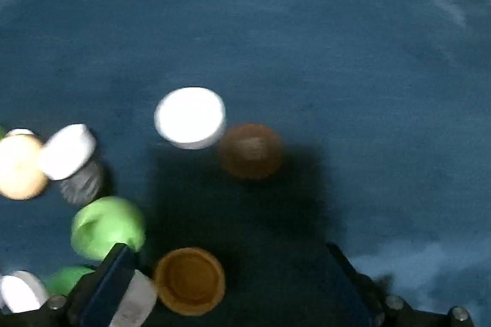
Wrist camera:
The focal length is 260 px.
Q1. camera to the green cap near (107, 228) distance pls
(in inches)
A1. 4.8 in

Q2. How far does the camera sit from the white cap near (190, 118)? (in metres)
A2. 0.132 m

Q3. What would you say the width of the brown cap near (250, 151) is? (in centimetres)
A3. 3.4 cm

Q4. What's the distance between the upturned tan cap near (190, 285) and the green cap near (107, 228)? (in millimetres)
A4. 51 mm

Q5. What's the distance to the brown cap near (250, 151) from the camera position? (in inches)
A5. 5.2 in

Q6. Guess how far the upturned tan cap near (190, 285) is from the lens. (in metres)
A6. 0.124 m

